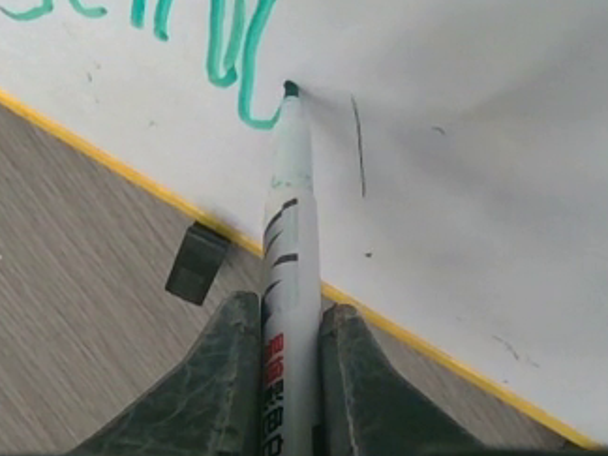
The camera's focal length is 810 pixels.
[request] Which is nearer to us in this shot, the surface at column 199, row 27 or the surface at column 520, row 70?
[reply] The surface at column 520, row 70, it seems.
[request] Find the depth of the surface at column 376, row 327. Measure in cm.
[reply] I'd estimate 25.2 cm.
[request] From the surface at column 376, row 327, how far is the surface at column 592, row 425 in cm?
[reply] 6.9 cm
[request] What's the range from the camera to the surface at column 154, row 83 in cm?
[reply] 20.2 cm from the camera.
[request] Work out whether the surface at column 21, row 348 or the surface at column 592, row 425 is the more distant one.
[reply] The surface at column 21, row 348 is deeper.
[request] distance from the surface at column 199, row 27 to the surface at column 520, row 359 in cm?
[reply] They're about 12.5 cm apart.
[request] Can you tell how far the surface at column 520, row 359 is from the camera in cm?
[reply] Estimated at 22.5 cm.
